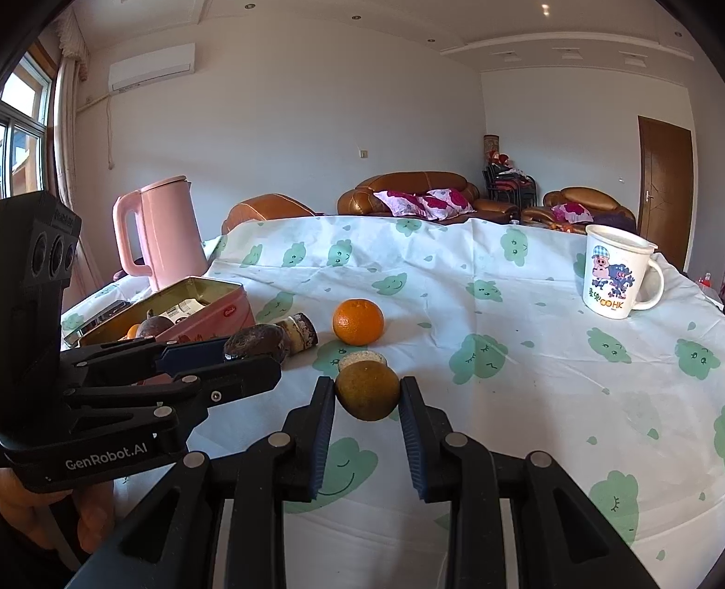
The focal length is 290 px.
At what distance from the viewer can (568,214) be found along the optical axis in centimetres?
259.7

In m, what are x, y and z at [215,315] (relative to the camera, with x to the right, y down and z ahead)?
(-0.148, 0.020, 0.260)

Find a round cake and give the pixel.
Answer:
(362, 356)

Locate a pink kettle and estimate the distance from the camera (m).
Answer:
[163,233], 0.443 m

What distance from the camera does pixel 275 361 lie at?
13.6 cm

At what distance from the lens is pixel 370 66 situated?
252.8 centimetres

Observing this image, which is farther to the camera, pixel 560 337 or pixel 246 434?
pixel 560 337

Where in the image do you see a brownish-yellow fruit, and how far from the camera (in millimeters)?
(368,391), 106 millimeters

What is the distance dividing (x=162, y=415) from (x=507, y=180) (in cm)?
431.9

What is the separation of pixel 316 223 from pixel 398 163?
3.026m

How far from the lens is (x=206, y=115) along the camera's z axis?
1855 millimetres

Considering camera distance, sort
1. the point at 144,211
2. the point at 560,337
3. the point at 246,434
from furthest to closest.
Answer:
1. the point at 144,211
2. the point at 560,337
3. the point at 246,434

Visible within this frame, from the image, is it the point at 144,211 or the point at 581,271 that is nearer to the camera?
the point at 581,271

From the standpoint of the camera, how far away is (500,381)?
187mm

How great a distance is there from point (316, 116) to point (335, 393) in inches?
117.98

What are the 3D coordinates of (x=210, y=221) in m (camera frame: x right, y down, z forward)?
(-1.326, -0.653, 2.189)

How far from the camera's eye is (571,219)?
252.9 cm

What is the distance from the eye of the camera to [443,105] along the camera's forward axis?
325.9 cm

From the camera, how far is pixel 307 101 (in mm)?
2332

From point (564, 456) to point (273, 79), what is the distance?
3.061 m
